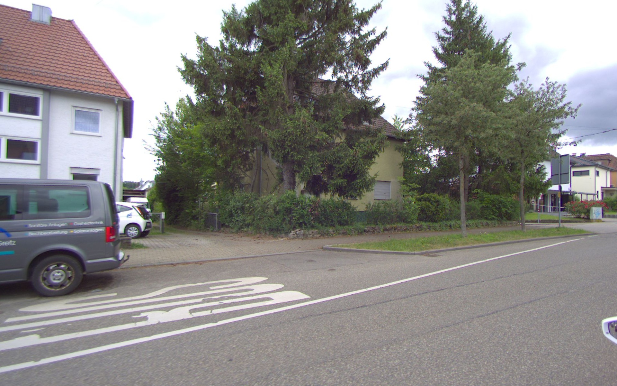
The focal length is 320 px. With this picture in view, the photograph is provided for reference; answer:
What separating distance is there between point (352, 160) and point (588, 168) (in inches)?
2013

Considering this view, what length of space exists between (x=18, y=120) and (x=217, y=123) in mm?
8884

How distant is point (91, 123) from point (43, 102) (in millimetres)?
1883

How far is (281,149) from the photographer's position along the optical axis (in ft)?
41.2

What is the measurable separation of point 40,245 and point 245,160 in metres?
11.6

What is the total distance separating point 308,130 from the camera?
1193 centimetres

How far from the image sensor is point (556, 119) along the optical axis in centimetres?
1514

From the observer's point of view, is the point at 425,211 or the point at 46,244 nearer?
the point at 46,244

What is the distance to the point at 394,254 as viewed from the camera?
930cm

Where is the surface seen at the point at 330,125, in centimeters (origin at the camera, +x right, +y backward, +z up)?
(86, -1377, 293)

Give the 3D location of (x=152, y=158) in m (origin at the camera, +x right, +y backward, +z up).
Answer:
(-12.20, -24.33, 2.73)

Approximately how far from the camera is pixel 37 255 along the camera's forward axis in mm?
5428

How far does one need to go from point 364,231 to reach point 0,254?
1163cm

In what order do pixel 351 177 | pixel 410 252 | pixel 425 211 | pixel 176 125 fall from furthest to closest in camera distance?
1. pixel 176 125
2. pixel 425 211
3. pixel 351 177
4. pixel 410 252

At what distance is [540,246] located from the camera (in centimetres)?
1035

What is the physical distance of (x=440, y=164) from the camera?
19057 millimetres

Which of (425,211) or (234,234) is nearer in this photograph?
(234,234)

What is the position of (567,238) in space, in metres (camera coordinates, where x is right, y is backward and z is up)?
(10.11, -12.47, -1.64)

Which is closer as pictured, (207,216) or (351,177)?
(351,177)

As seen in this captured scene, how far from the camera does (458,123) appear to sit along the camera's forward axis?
12.0 m

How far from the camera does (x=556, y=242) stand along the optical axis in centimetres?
1138

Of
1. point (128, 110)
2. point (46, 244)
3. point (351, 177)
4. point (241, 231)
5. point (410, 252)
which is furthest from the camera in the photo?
point (128, 110)

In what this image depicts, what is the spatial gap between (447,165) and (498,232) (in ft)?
26.4
